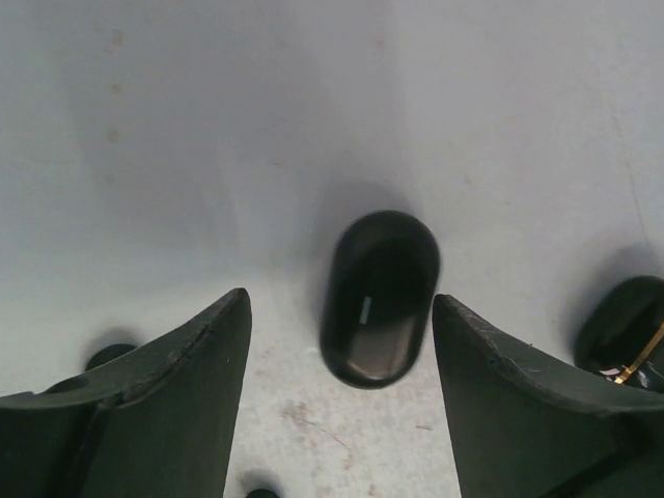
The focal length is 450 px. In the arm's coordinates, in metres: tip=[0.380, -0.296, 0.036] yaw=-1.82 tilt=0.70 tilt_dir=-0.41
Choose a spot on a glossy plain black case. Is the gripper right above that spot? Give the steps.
Glossy plain black case: at (386, 258)
Going straight down, the gripper lands at: (336, 298)
Error right in the picture ~ 0.017 m
Error up in the picture ~ 0.014 m
Picture right, in the arm's axes = (cos(yaw), sin(yaw)) = (cos(-1.82), sin(-1.82)) = (-0.247, -0.969)
Picture up, in the arm's axes = (-sin(yaw), cos(yaw)) = (0.969, -0.247)
Move = error right * picture right + error up * picture up = 0.017 * (-0.247, -0.969) + 0.014 * (0.969, -0.247) = (0.009, -0.020) m
Target = tip + move = (0.380, -0.296) + (0.009, -0.020) = (0.389, -0.316) m
Length of the move = sqrt(0.009**2 + (-0.020)**2) = 0.022 m
Lined up (within 0.02 m)? 0.022 >= 0.02, so no
